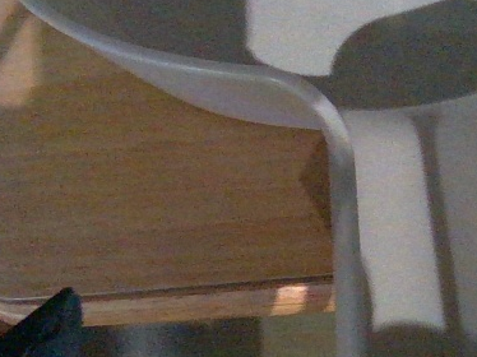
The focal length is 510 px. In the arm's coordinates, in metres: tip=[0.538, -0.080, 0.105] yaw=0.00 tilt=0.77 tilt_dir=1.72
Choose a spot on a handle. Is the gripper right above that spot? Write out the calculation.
Handle: at (421, 274)
Spot straight below the gripper: (281, 317)
Error right in the image ≈ 0.028 m
Error up in the image ≈ 0.006 m
Image right, in the arm's axes = (cos(yaw), sin(yaw)) = (cos(0.00), sin(0.00)) = (1.000, 0.000)
Image up, in the arm's axes = (-sin(yaw), cos(yaw)) = (0.000, 1.000)
Move = error right × image right + error up × image up = 0.028 × (1.000, 0.000) + 0.006 × (0.000, 1.000) = (0.028, 0.006) m
Goal = tip + move = (0.538, -0.080) + (0.028, 0.006) = (0.566, -0.074) m
Distance to move = √(0.028² + 0.006²) = 0.029 m
Lined up (within 0.02 m)? 0.029 ≥ 0.02, so no
